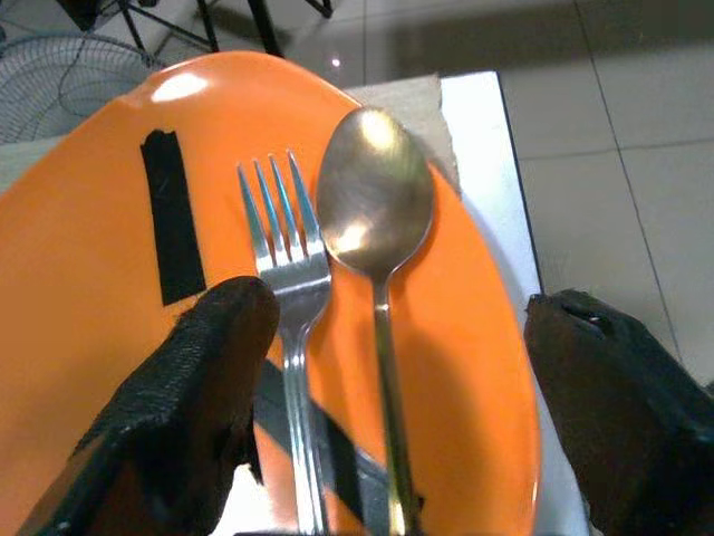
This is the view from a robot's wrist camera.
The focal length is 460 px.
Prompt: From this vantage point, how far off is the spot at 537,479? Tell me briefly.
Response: 4.2 in or so.

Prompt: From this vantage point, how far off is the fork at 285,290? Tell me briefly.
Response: 5.7 in or so.

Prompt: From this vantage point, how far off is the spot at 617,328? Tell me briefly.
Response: 3.0 in or so.

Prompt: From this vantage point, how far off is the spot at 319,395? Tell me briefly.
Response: 5.4 in or so.

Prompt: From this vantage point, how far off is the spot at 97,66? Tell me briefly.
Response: 25.8 in or so.

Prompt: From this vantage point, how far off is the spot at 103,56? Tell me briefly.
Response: 25.9 in or so.

